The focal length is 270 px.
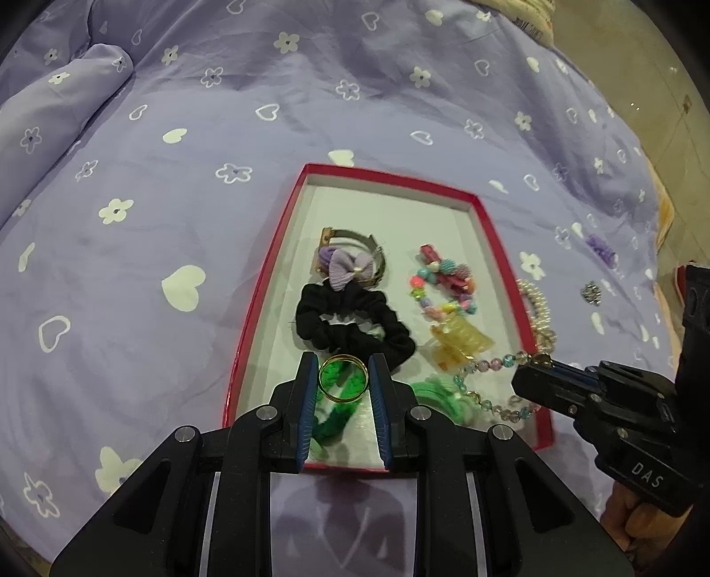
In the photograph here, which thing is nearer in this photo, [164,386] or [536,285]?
[164,386]

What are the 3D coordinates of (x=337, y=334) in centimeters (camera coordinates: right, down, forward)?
(-0.3, 2.6, 16.8)

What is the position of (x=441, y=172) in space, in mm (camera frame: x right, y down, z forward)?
(140, -170, 343)

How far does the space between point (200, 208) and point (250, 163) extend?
94mm

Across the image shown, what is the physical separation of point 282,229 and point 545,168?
578 millimetres

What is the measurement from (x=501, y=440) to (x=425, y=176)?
1.132ft

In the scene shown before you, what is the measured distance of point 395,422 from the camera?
3.01 inches

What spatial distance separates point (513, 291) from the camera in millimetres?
214

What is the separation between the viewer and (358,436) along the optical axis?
15.3cm

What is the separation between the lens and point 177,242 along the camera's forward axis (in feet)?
0.679

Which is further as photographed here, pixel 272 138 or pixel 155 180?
pixel 272 138

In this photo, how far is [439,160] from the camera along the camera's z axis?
35.4 centimetres

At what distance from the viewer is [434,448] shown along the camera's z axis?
0.063m

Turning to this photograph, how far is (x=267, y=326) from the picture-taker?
189 mm

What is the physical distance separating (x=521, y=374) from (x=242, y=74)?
523mm

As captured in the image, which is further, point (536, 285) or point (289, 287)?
point (536, 285)

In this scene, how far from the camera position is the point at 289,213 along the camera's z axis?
9.45 inches

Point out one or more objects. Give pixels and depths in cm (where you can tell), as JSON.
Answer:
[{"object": "beaded bracelet", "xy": [486, 365]}, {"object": "red tray", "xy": [271, 284], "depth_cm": 20.2}, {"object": "black scrunchie", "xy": [351, 328], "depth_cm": 16.8}, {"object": "metal bangle", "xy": [355, 242]}, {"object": "gold ring", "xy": [343, 379]}, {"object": "bedspread", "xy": [132, 222], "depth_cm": 20.7}]
